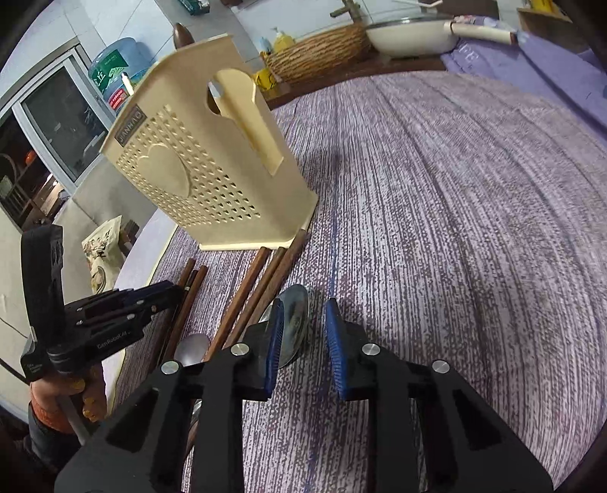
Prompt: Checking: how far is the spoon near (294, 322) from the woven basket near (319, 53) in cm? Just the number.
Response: 72.1

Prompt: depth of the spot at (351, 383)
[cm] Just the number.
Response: 6.6

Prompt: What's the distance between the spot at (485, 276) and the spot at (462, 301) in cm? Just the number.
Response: 2.1

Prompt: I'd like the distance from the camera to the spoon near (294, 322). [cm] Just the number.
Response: 12.8

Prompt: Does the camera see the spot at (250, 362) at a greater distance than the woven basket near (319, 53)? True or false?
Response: False

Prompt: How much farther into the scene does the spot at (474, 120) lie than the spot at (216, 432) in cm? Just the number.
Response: 13.4

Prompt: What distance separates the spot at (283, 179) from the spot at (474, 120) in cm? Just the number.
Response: 21.9

